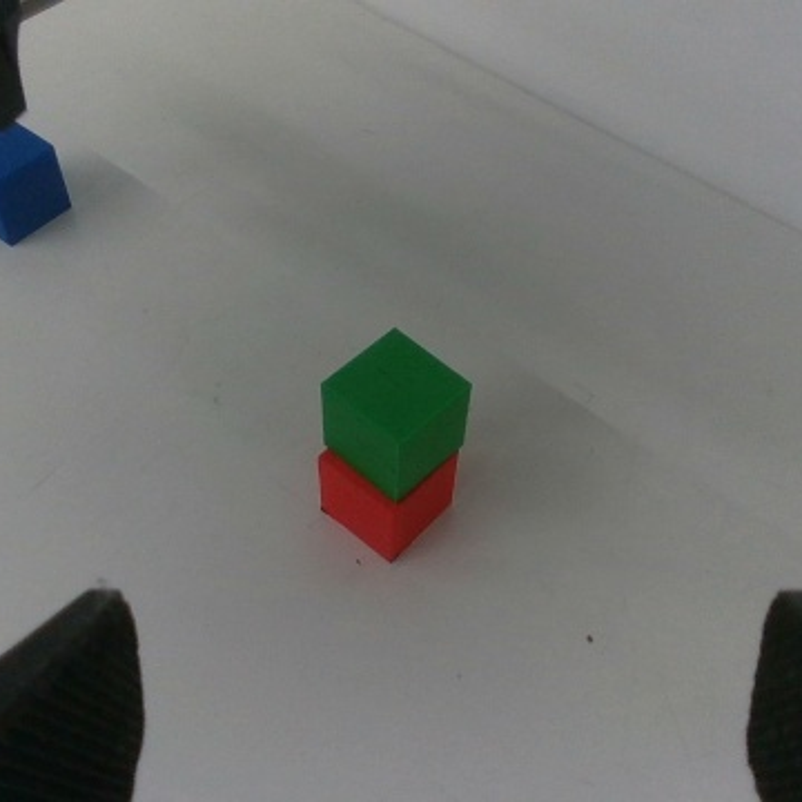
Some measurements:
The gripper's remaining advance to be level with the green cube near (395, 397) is 13 in.
